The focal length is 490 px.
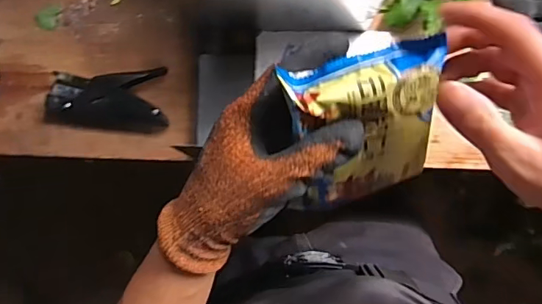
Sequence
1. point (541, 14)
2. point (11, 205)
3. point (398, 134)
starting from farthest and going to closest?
point (11, 205)
point (541, 14)
point (398, 134)

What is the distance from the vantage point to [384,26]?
0.59 metres

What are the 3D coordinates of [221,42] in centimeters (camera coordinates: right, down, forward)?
(-6.1, -13.5, 59.9)

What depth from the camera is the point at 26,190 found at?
1.42 m

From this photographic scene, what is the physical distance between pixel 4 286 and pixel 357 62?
1495 millimetres

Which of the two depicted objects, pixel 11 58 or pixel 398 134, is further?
pixel 11 58

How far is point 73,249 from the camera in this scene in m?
1.49

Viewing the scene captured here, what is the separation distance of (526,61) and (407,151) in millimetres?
85

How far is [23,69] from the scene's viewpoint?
2.023 feet

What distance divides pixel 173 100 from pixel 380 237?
309mm

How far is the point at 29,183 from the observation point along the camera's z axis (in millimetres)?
1424

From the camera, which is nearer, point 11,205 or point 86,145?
point 86,145

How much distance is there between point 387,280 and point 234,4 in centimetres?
36.0

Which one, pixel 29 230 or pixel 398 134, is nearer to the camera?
pixel 398 134

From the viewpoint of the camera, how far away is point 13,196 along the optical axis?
4.613 feet

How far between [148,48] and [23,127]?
0.20 meters

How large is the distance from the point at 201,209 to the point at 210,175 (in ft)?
0.07

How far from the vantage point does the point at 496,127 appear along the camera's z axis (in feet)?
0.87

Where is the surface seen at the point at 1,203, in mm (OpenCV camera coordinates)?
(-801, 151, 1394)

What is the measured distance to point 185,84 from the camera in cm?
60.5

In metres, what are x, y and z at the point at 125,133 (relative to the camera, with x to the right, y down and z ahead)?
(-0.183, -0.024, 0.602)

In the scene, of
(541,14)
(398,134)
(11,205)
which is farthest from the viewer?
(11,205)

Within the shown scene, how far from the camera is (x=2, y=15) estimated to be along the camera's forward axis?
0.62 meters
